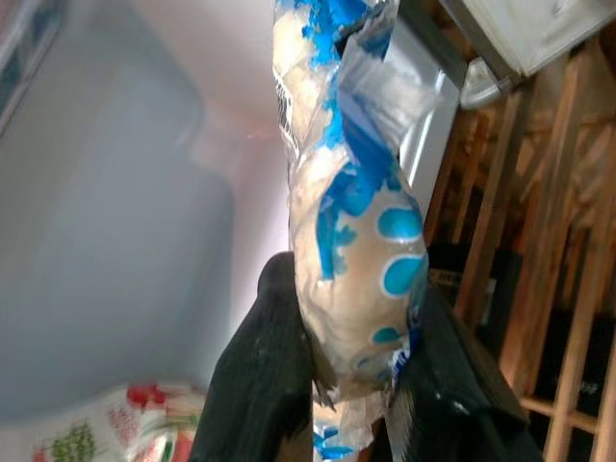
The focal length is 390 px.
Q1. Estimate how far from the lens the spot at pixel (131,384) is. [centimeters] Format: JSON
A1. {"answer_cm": 30.9}

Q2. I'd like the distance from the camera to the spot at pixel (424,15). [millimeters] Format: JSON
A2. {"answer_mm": 200}

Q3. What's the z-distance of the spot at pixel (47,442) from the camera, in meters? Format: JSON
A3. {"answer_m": 0.237}

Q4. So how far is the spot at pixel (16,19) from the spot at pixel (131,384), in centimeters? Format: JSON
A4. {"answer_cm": 25.4}

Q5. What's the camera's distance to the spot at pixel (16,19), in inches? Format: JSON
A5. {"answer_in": 7.6}

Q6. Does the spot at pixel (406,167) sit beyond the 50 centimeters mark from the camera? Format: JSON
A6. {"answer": false}

